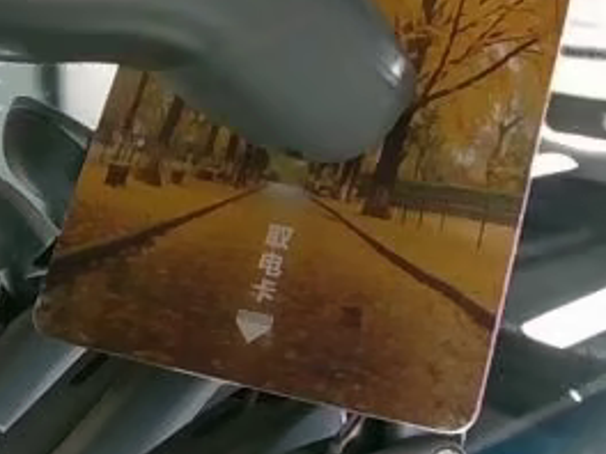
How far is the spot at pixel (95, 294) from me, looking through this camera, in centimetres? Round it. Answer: Approximately 13 cm.
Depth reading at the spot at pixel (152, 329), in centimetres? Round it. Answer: Approximately 13 cm.
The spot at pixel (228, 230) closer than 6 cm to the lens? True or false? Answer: False.
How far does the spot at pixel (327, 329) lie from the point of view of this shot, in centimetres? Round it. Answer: Approximately 13 cm.
